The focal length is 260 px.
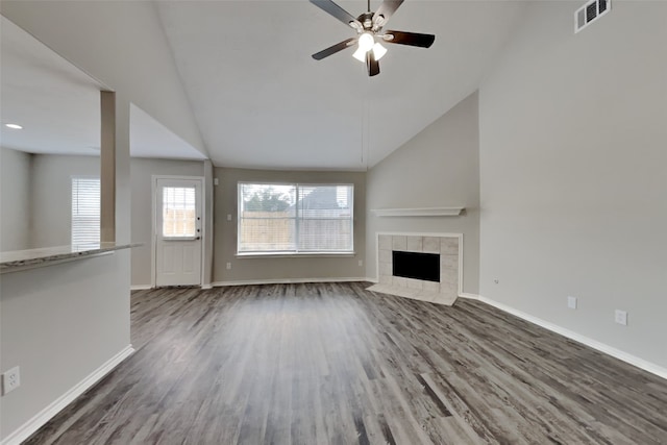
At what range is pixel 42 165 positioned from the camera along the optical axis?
167 inches

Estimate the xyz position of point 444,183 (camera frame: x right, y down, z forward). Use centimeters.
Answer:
(183, -64, 429)

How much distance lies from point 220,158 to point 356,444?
4617 mm

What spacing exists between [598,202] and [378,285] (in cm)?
328

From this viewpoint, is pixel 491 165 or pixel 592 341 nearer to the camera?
pixel 592 341

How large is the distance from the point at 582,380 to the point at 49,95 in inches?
195

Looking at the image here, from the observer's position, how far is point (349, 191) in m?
5.50

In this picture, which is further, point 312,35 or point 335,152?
point 335,152

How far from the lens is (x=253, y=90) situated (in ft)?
11.2

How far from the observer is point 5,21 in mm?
1379

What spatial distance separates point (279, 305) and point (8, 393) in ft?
8.61

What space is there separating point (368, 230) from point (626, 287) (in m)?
3.64

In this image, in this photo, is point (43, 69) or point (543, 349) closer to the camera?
point (43, 69)

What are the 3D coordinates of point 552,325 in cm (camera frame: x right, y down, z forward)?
(248, 117, 295)

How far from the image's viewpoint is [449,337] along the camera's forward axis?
9.07ft

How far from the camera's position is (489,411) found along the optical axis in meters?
1.68

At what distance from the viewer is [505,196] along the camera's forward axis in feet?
11.7

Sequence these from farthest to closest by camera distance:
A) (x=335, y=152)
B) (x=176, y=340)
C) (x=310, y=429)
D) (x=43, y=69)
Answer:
1. (x=335, y=152)
2. (x=176, y=340)
3. (x=43, y=69)
4. (x=310, y=429)

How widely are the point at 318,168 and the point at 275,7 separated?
9.39 ft

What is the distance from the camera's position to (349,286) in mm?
4973

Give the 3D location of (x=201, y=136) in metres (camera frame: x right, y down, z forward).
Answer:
(-2.06, -1.35, 4.08)

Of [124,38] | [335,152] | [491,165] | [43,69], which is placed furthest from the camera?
[335,152]

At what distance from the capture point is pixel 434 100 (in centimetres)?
393
